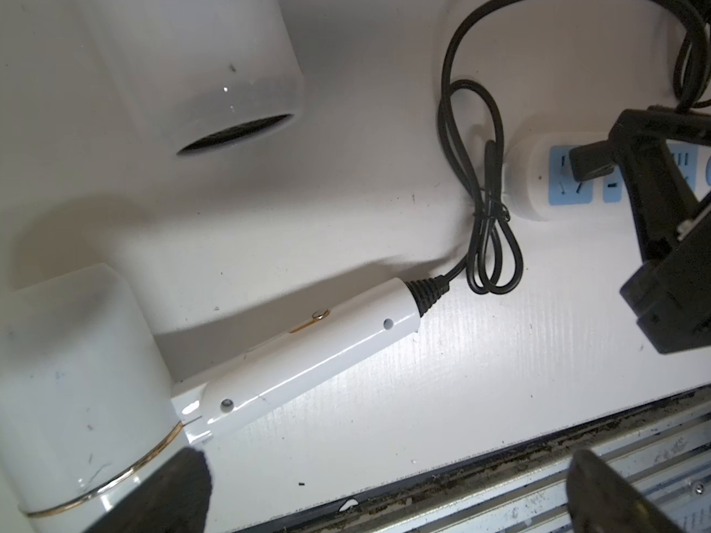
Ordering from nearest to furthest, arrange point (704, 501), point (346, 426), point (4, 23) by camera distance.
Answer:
point (4, 23), point (346, 426), point (704, 501)

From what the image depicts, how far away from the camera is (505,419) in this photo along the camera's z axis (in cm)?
27.0

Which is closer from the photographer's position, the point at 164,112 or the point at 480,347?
the point at 164,112

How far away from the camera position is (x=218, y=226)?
0.207m

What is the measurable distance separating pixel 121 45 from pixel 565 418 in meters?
0.348

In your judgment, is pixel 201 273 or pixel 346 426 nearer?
pixel 201 273

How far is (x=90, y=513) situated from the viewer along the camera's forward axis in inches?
6.14

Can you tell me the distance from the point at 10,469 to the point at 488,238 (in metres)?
0.256

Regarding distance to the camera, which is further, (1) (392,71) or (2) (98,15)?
(1) (392,71)

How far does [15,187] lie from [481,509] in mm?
346

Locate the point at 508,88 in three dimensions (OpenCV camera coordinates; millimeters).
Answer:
(99, -108, 227)

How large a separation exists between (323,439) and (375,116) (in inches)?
7.60

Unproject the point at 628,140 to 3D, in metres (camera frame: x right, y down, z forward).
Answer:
(0.134, -0.058, 0.168)

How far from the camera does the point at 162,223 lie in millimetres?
202

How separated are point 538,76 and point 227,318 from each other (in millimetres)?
242

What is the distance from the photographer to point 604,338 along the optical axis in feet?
0.910

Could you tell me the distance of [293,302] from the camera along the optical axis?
222 mm

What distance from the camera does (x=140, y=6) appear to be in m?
0.134

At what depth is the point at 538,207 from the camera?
21.9cm

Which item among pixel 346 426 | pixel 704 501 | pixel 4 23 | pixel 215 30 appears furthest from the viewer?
pixel 704 501

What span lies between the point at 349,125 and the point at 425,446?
8.22 inches

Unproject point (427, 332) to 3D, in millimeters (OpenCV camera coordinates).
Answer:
(49, 41, 244)

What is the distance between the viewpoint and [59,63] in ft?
0.599
